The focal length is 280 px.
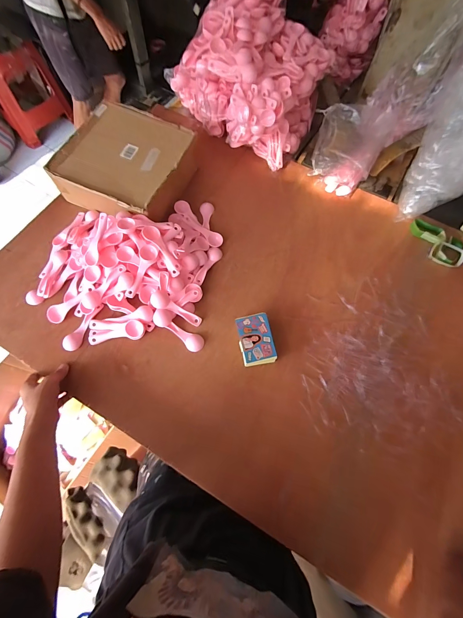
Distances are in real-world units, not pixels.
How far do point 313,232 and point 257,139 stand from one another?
0.998 feet

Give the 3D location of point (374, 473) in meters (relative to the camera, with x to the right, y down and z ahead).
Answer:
(0.254, 0.293, 0.502)

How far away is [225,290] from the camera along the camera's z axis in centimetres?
63.5

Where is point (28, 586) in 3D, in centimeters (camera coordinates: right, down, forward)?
(-20.9, 28.6, 29.1)

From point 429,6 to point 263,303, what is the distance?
788mm

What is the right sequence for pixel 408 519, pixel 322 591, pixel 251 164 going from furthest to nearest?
pixel 322 591, pixel 251 164, pixel 408 519

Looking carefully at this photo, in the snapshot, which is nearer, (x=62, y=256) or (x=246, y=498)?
(x=246, y=498)

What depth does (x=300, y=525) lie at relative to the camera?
47.5 centimetres

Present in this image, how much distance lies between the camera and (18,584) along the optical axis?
0.29m

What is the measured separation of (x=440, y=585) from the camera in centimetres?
44.0

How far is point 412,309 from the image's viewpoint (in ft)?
2.04

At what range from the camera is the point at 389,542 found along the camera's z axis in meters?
0.47

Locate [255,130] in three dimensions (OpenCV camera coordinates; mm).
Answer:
(61, -450, 710)

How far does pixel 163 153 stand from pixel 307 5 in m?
0.68

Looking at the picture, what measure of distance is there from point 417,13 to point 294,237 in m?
0.59

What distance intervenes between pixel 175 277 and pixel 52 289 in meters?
0.28

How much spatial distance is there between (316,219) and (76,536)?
39.26 inches

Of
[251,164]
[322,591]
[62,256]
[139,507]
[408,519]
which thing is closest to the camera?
[408,519]

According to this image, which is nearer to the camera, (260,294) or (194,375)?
(194,375)

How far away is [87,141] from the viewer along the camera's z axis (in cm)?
69.0

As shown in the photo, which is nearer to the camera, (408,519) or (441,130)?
(408,519)

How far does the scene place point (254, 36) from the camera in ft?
2.22

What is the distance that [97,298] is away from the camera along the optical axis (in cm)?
59.6
